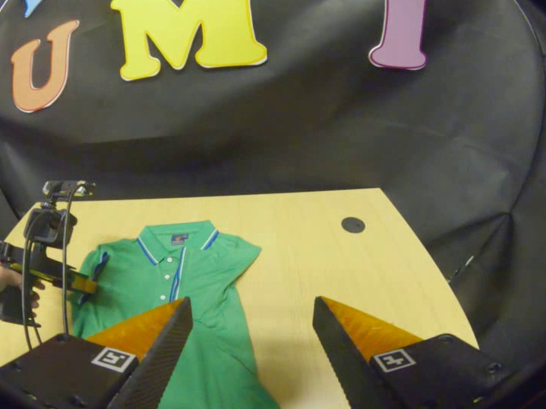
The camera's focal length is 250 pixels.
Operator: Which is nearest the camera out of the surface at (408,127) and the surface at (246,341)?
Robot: The surface at (246,341), it seems.
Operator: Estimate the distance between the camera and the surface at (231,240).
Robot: The depth is 47.1 centimetres.
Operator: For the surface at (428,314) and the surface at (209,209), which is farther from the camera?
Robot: It would be the surface at (209,209).
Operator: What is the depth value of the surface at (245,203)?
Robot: Close to 58.3 centimetres.
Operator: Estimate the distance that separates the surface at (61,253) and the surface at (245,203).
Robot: It comes to 47.8 centimetres.
